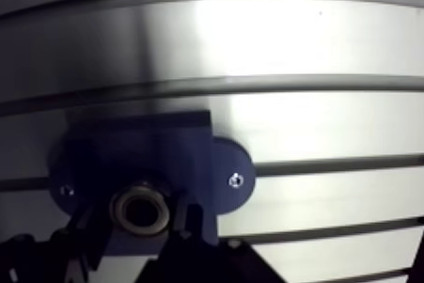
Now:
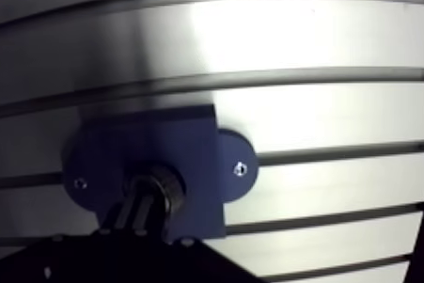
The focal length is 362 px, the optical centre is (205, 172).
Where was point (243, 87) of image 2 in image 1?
[242, 93]
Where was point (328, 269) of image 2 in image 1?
[324, 282]
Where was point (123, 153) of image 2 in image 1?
[111, 162]
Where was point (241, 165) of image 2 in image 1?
[237, 176]
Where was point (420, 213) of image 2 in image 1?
[422, 227]
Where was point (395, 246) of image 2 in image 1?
[394, 260]
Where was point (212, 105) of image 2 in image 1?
[207, 112]
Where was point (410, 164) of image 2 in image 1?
[415, 177]
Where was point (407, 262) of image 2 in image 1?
[406, 276]
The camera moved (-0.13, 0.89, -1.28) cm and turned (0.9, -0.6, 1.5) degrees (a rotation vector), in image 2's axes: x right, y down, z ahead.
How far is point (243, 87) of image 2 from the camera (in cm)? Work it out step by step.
Match in image 1: (242, 93)
Lens distortion: small
Corrected for the turn = (242, 93) rotated by (-0.9, 0.6, -1.5) degrees = (244, 98)
Disparity in y = 98 - 87 = 11 px
Pixels from centre = 98 - 172 = -74 px
Depth = (focal length * move down - pixels from centre * move ahead) / disparity = (362 * 0.89 - (-74) * (-1.28)) / 11 = (322.18 - 94.72) / 11 = 227.46 / 11 = 20.7 cm
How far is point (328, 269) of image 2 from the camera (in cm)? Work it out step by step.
Match in image 1: (324, 282)
Lens distortion: too large to triangulate
Depth by eye: about 26.4 cm
